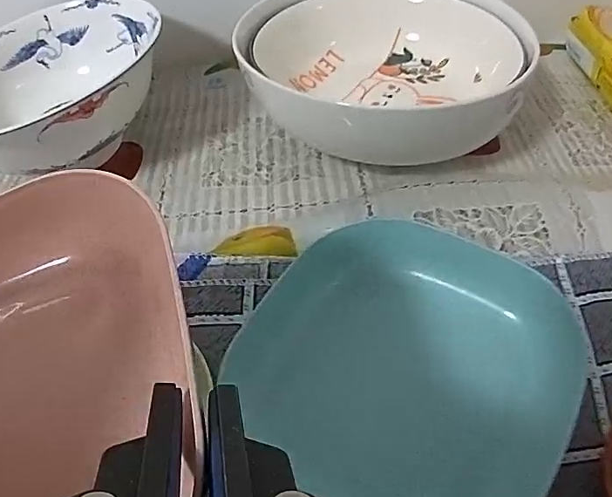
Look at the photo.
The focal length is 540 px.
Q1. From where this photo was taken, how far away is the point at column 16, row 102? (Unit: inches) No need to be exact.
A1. 15

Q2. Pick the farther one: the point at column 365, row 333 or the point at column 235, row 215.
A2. point at column 235, row 215

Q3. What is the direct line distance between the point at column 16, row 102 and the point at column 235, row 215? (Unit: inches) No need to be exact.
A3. 9

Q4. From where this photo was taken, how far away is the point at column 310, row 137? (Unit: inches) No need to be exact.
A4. 12

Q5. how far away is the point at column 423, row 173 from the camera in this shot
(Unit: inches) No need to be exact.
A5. 13

